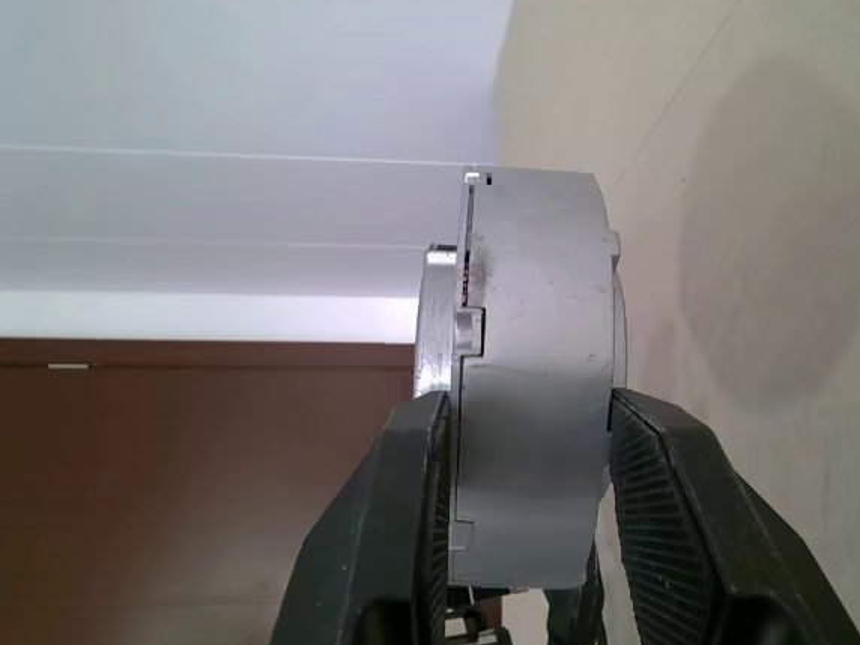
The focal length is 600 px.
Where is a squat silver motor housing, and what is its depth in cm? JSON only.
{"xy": [522, 307], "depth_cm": 9.8}
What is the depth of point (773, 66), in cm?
16.9
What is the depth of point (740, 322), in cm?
18.9
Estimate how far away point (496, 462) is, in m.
0.10
